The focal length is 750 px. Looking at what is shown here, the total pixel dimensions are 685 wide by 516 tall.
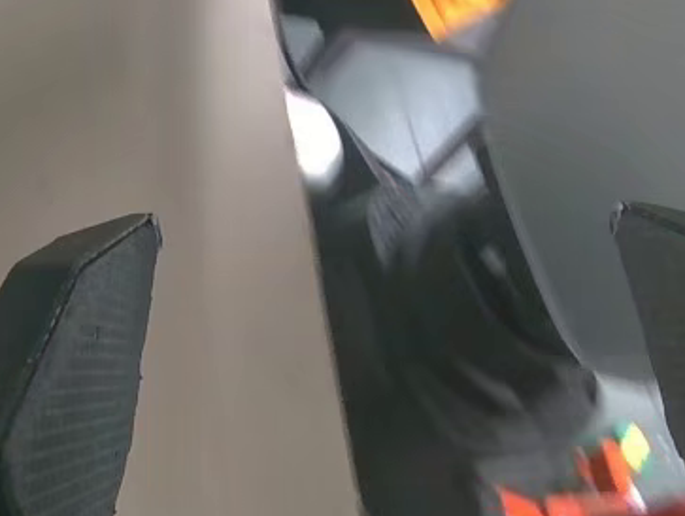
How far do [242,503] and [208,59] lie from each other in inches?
4.70

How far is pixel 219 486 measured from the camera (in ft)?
0.476

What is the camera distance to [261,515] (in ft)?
0.483

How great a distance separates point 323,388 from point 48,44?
0.105 metres

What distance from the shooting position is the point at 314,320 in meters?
0.178

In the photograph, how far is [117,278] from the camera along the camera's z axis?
0.290 ft

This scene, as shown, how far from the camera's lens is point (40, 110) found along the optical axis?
16.6 cm

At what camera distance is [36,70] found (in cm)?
17.0

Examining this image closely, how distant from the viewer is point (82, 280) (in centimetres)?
7.6

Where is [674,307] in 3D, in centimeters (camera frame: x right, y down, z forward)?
(4.0, 0.6, 9.2)

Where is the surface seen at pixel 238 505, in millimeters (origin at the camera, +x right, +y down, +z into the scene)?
(-20, 47, 146)

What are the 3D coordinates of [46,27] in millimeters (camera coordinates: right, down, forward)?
(-73, -57, 178)

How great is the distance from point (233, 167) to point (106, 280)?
0.108 meters

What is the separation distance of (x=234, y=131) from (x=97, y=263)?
0.120 meters

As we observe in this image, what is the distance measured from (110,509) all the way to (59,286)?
0.092ft

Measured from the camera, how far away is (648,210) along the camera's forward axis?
10.0 cm

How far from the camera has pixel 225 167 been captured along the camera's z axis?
0.187 m
